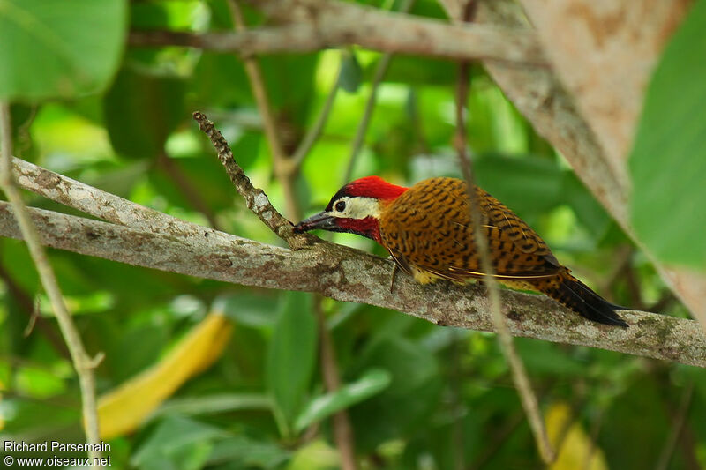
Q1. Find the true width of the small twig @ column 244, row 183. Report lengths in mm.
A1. ~8 mm

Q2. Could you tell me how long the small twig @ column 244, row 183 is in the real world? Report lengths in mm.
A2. ~87 mm

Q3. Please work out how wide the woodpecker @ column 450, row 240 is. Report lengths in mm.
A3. ~60 mm

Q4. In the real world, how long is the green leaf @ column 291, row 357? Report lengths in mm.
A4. ~91 mm

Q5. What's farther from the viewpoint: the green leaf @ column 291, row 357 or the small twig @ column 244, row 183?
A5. the green leaf

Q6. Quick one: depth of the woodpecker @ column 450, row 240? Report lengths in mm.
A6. ~661 mm

